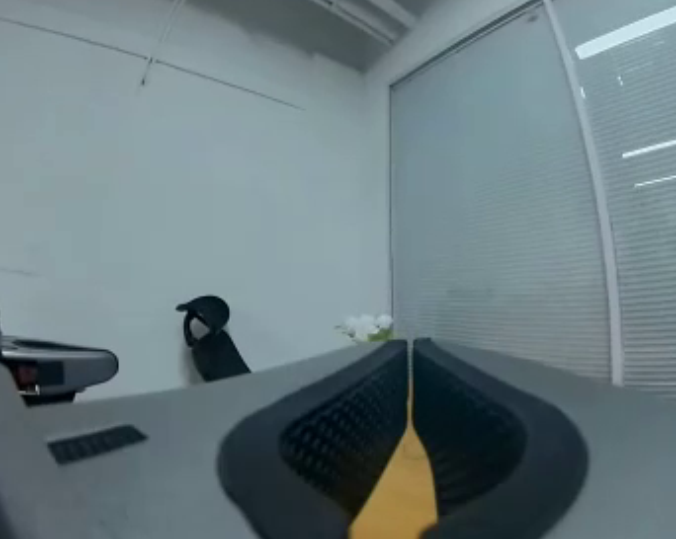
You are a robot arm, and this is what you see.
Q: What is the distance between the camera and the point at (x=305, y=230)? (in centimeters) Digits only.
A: 166.6
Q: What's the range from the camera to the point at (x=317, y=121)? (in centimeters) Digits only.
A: 170.3
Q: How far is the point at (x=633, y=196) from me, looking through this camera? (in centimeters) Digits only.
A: 63.4
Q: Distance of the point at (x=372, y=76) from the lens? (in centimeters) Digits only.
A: 181.1
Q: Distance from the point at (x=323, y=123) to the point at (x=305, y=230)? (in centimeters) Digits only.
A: 68.5
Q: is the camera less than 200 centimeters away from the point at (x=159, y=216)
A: Yes
